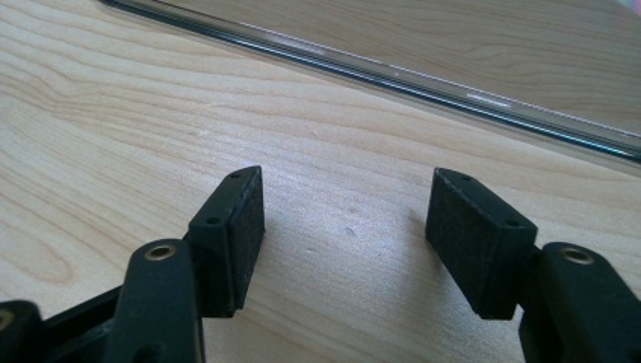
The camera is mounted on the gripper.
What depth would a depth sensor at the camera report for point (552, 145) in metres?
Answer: 0.12
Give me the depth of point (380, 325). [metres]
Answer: 0.09
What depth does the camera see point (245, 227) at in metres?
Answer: 0.07
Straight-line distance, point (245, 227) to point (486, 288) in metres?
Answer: 0.05
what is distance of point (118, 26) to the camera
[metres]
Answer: 0.16
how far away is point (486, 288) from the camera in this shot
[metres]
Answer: 0.06
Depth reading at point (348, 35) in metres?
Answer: 0.15
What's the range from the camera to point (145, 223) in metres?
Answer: 0.11
